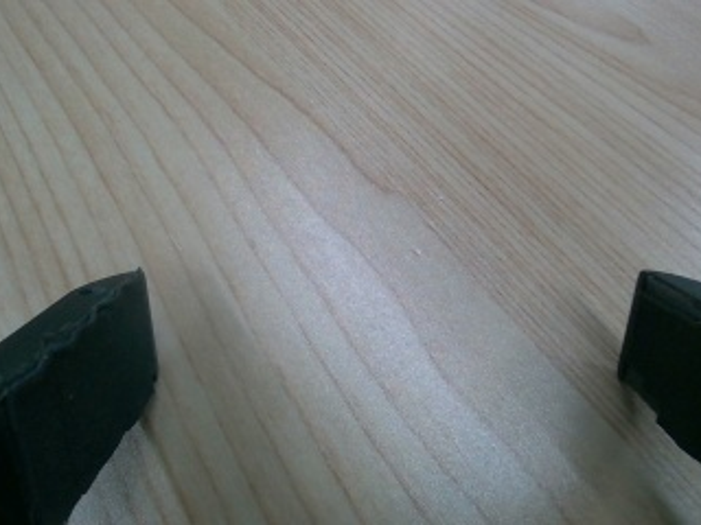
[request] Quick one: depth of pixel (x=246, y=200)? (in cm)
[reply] Looks like 11.2 centimetres.
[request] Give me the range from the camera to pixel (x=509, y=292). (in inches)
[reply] That's 4.0 inches.
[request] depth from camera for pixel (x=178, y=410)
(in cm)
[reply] That's 9.1 centimetres.
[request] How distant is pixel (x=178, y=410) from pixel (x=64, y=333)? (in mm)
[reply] The distance is about 35 millimetres.
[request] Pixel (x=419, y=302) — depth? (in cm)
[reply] Close to 10.1 centimetres.
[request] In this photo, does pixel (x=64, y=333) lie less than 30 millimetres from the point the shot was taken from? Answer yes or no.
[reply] no
